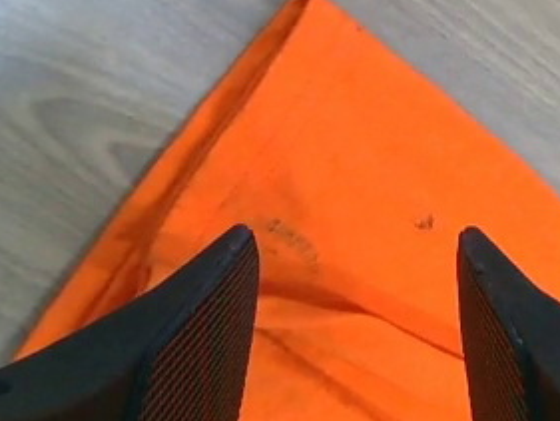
Please tell me the depth of point [553, 94] as seen from the camera. Measure in cm. No need to be exact.
Answer:
Around 27cm
Checking: how far is point [32, 50] from my camera right now (cm)? No need to be exact.
Answer:
Around 22cm
Check which of point [62, 254] and point [188, 340] is farther from the camera.
Answer:
Point [62, 254]
I'd like the distance from the camera to point [379, 8]. Measure in cm. No need to be exact.
Answer:
Around 25cm
depth of point [303, 268]
Measure in cm. No need to be exact.
Answer:
Around 25cm
How far are point [387, 118] and point [188, 340] from each other (cm)? No need to be exact.
Answer:
Around 17cm
How far does point [387, 118] lie from the point of view of this shot (cm)? No need to be exact.
Answer:
Around 25cm
What distance separates point [553, 94] from point [62, 254] (cm)? No need to be exact.
Answer:
Around 17cm
